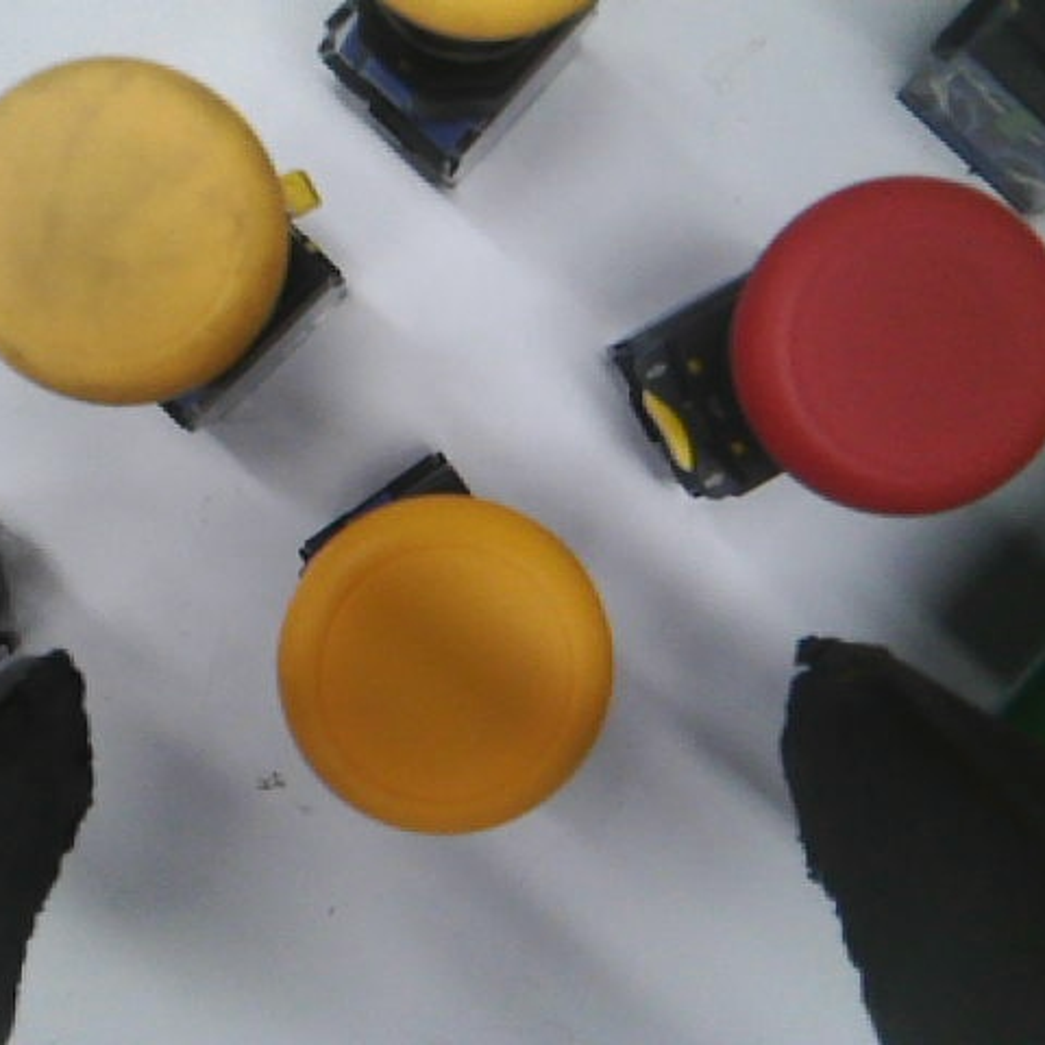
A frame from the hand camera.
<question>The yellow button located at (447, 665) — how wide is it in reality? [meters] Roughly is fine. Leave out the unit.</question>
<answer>0.04</answer>
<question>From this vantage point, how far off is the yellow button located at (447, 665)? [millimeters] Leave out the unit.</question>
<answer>120</answer>
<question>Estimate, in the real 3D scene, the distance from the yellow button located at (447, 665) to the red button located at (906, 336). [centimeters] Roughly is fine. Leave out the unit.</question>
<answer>6</answer>
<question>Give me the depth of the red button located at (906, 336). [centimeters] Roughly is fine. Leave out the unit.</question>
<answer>12</answer>
